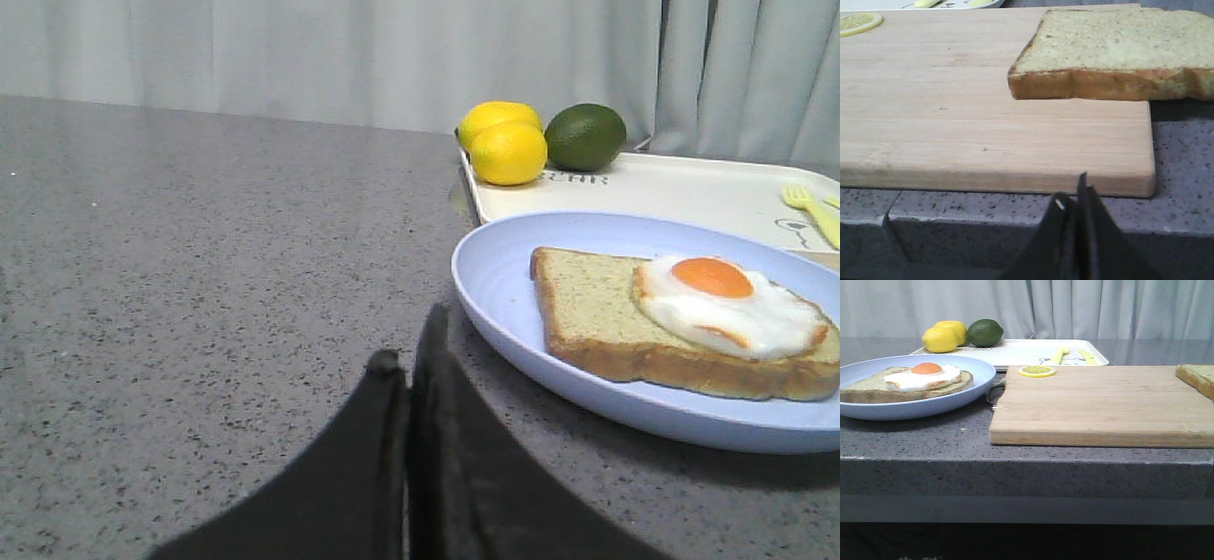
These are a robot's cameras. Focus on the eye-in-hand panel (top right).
(1) Should you shift left or right to be lined up with the loose bread near (1128,53)?
Solution: Right.
(2) Along the gripper's forward direction, how far do the fingertips have left to the loose bread near (1128,53)? Roughly is fine.
Solution: 14cm.
(3) End effector frame, image vertical: up or down toward the loose bread near (1128,53)?
Solution: Up.
